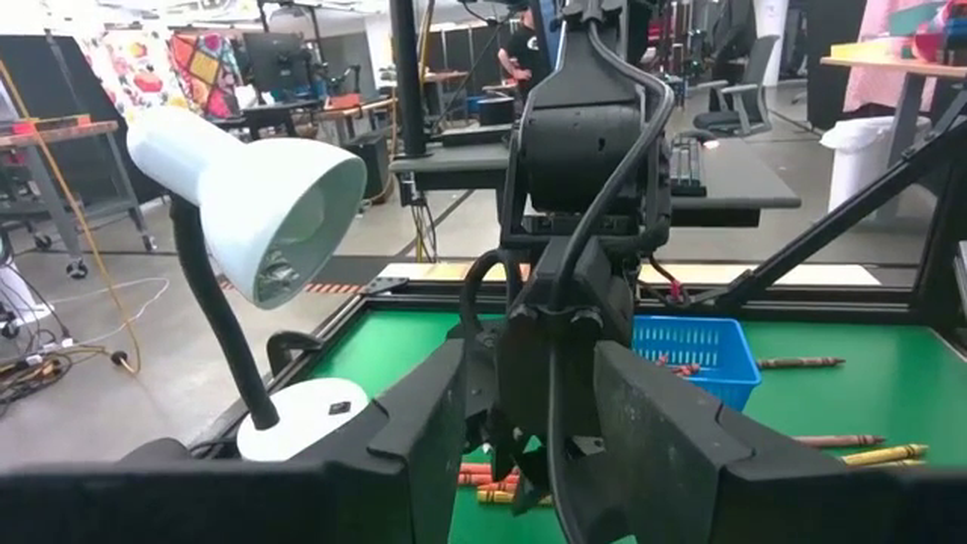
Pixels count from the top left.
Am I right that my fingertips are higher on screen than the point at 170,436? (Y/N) Y
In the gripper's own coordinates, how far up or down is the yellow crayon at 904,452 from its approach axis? down 21.2 centimeters
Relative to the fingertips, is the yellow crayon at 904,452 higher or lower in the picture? lower
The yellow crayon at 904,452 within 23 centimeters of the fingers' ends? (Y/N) N
